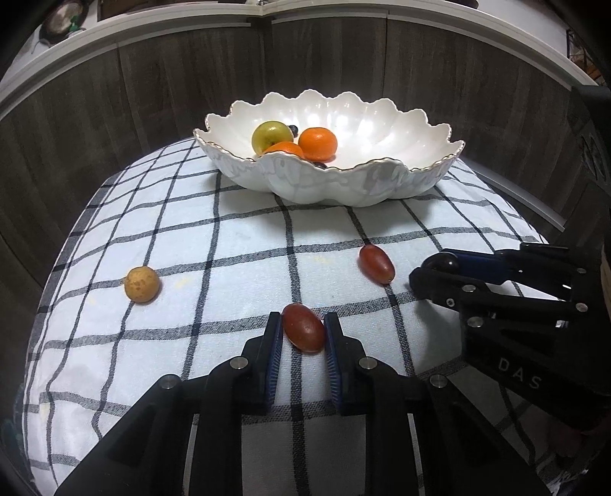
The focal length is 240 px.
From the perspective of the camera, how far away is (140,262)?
0.164m

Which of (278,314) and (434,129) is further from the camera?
(434,129)

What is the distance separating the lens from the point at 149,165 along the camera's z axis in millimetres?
296

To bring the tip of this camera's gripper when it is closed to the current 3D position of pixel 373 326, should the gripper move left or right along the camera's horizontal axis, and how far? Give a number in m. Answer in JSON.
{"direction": "right", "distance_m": 0.042}

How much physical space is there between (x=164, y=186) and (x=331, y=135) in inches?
8.26

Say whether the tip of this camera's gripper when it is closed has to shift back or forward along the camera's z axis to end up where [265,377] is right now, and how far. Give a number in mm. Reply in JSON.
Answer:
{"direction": "back", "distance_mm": 55}

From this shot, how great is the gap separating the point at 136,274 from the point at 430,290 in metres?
0.188

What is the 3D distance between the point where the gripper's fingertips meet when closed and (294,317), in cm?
1.3

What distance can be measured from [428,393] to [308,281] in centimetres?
10.4

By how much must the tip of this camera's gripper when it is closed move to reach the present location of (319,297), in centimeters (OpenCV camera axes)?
(1.1, -1.1, 1.4)

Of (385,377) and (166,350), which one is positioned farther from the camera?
(166,350)

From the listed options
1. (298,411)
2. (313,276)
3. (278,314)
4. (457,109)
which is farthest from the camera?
(457,109)

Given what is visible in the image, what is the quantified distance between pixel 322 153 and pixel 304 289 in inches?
6.52

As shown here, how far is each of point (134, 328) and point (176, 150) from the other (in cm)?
32.9

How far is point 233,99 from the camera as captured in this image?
0.547 metres

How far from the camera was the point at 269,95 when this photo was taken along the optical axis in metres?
0.290

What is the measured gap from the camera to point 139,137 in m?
0.384

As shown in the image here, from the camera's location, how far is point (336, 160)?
25.9 centimetres

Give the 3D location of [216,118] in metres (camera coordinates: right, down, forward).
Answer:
(-0.105, -0.172, 0.235)

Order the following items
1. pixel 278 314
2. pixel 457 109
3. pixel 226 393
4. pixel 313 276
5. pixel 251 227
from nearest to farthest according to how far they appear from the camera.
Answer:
pixel 226 393
pixel 278 314
pixel 313 276
pixel 251 227
pixel 457 109

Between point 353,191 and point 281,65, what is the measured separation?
65.9 centimetres

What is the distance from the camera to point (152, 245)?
0.178 meters

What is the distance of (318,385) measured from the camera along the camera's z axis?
0.107 meters

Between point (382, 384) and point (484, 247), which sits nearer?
point (382, 384)

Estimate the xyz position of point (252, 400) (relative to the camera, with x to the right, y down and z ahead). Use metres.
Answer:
(-0.016, 0.046, 0.065)

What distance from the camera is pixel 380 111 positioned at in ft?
0.945

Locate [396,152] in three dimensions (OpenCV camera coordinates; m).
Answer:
(0.125, -0.141, 0.269)
